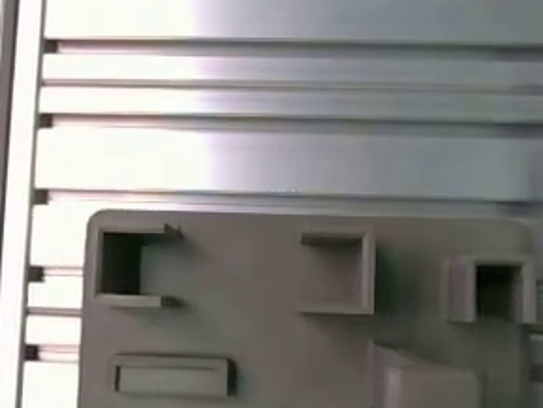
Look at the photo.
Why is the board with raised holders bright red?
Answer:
The board isn't red; it's grey.
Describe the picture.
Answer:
A grey board with raised square and rectangular holders lies on a shiny, slotted metal surface.
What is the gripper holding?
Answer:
No gripper or held object can be seen in the photo.
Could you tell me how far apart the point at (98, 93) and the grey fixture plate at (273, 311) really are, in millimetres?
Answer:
143
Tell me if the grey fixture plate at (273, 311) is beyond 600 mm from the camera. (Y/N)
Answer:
N.
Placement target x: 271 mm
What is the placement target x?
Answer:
The placement target x is 271 mm.
